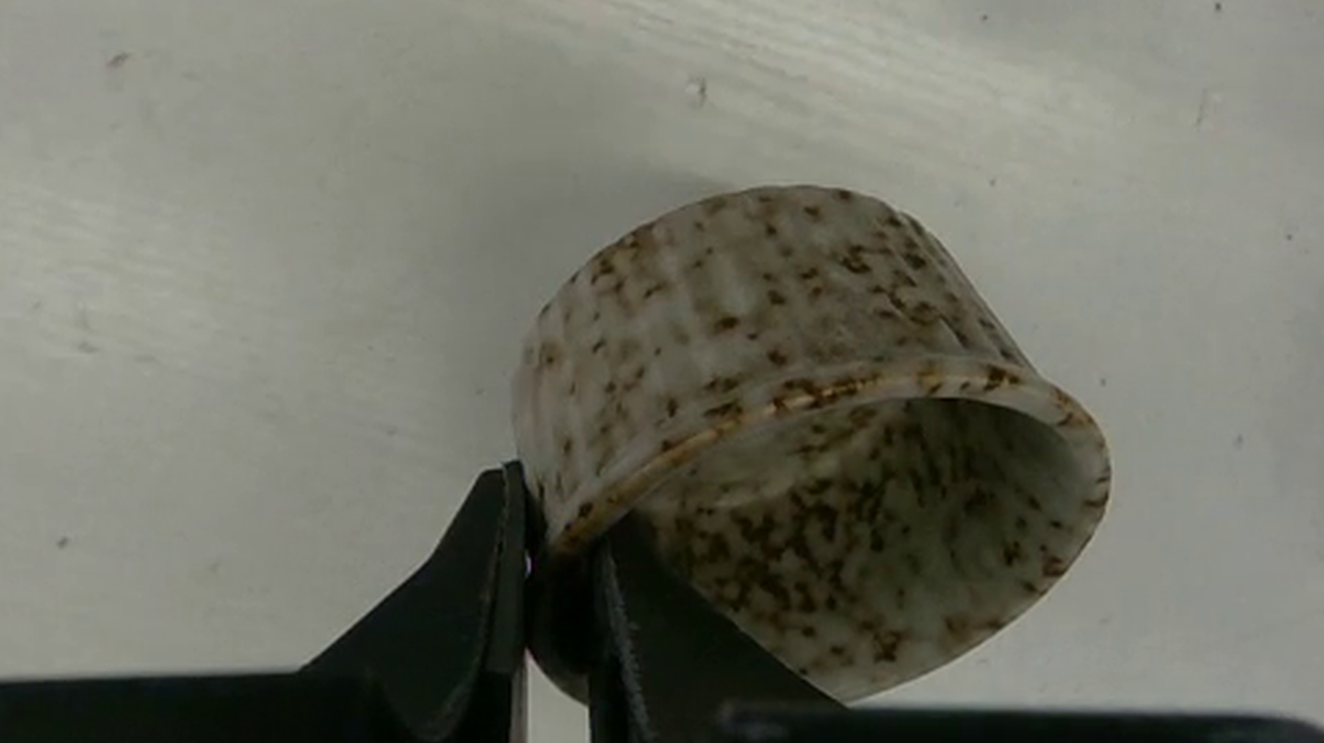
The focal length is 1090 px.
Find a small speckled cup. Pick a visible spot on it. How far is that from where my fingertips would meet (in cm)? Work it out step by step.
Where the fingertips would meet: pixel (553, 468), depth ≈ 14.9 cm
Small speckled cup: pixel (778, 377), depth ≈ 10.9 cm
Forward = object depth - fingertip depth = 10.9 - 14.9 = -4.0 cm
Right of the fingertips ≈ 2.3 cm
Down from the fingertips ≈ -1.4 cm
Distance = √(forward² + right² + down²) = √((-4.0)² + 2.3² + (-1.4)²) = 4.8 cm
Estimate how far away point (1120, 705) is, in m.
0.034
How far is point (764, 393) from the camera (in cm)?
10.8
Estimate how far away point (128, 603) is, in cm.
21.3
